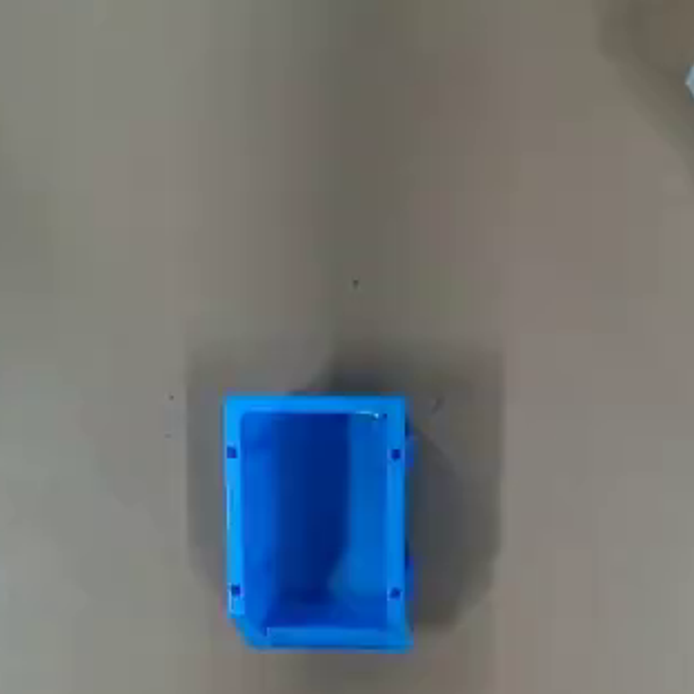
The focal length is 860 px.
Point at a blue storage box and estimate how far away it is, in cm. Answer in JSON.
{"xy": [319, 568], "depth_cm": 61.9}
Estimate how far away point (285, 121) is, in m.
0.58
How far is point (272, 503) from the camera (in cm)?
59.5
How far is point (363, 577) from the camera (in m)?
0.62
